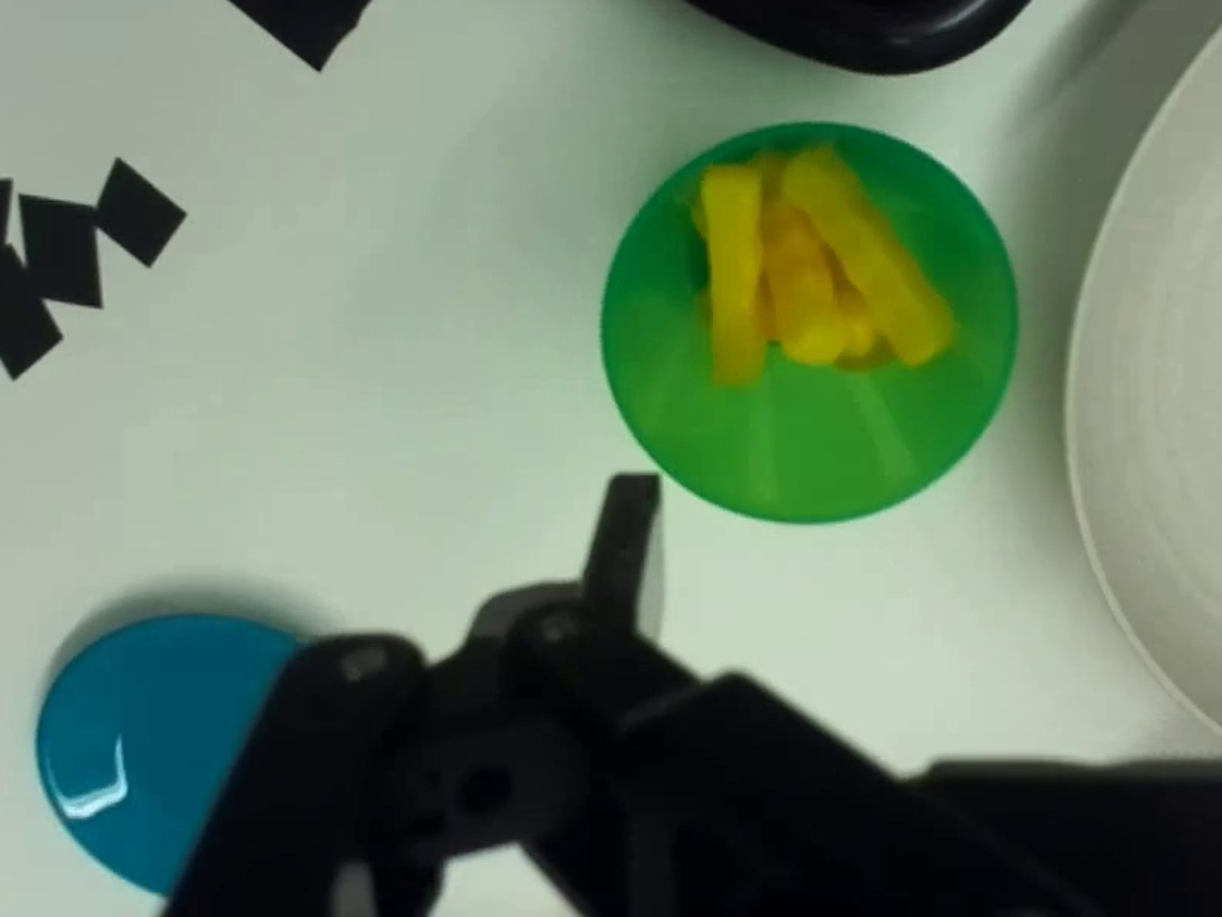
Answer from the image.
### Looking at the picture, what's the actual width of the green cup?
Options: 0.058m | 0.082m | 0.116m | 0.041m
0.082m

### Distance of the blue disc from the lens?
Options: 0.498m | 0.790m | 0.198m | 0.314m
0.314m

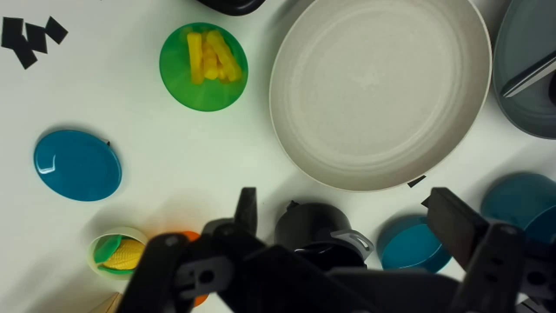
### Distance of the plate seen at (381, 79) from the lens?
Options: 0.683m | 0.377m
0.377m

